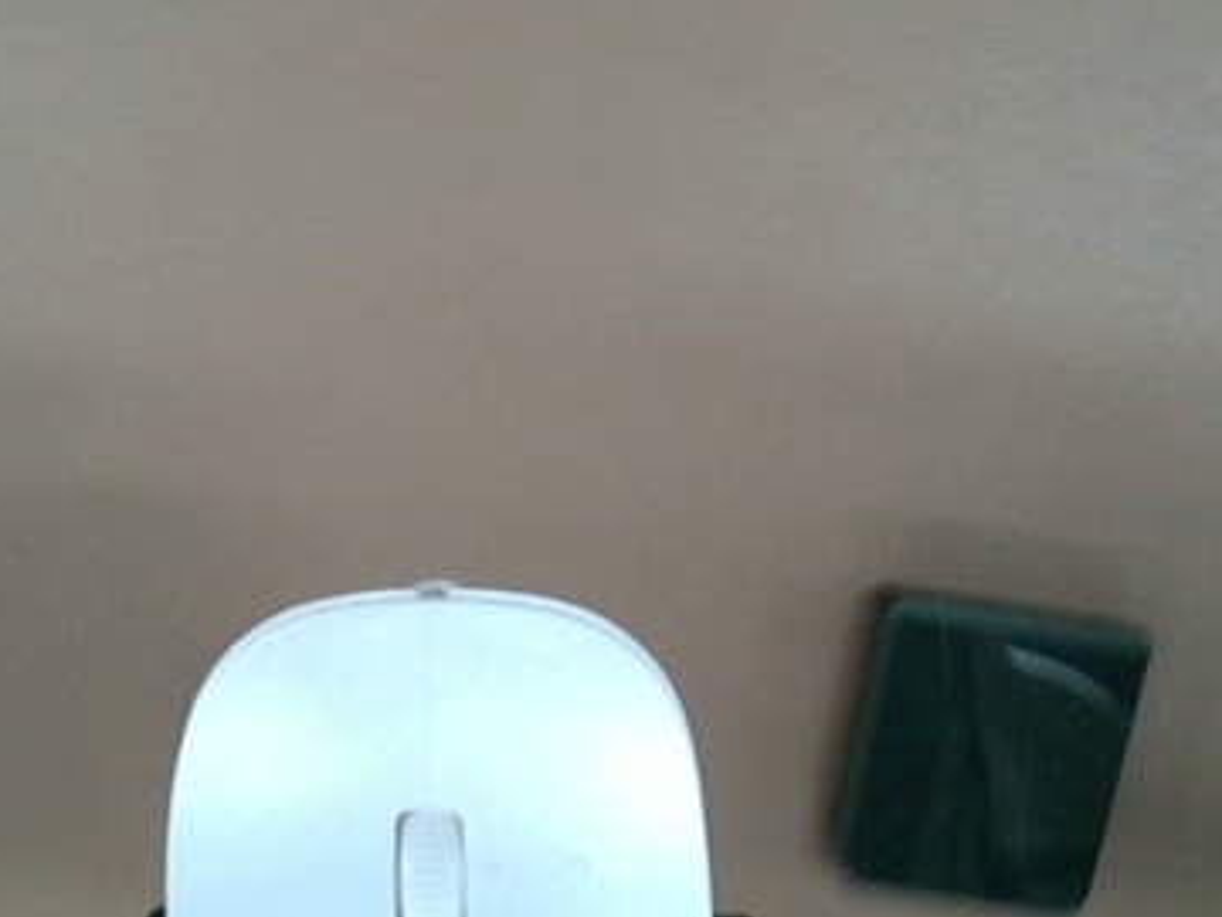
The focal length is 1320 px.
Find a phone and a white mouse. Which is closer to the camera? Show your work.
Phone: at (996, 745), depth ≈ 35.6 cm
White mouse: at (439, 884), depth ≈ 14.3 cm
Depths: 14.3 < 35.6
Closer: white mouse
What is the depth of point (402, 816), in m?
0.144
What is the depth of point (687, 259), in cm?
34.5
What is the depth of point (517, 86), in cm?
33.8
